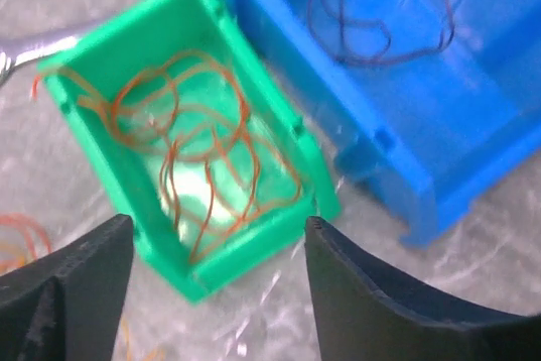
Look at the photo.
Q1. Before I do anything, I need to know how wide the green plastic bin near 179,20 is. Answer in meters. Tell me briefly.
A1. Looks like 0.118m.

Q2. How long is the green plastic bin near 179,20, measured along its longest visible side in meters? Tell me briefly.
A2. 0.184m.

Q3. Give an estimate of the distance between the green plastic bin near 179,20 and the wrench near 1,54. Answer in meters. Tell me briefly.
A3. Roughly 0.161m in a straight line.

